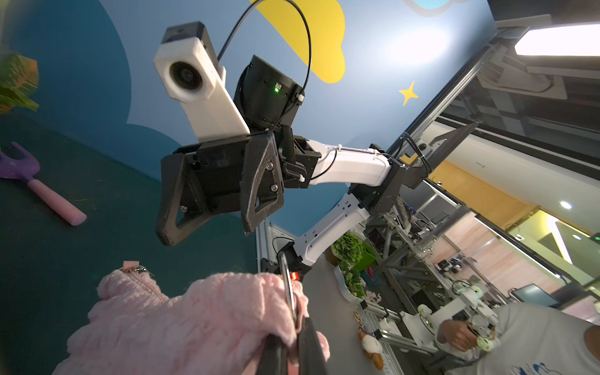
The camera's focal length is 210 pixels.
Of the point at (320, 49) and the point at (480, 223), which one is farther from the camera?
Answer: The point at (480, 223).
Estimate depth: the point at (273, 37).
Answer: ~20.6 inches.
Estimate how far from the lens the point at (469, 299) is.
Answer: ~26.5 inches.
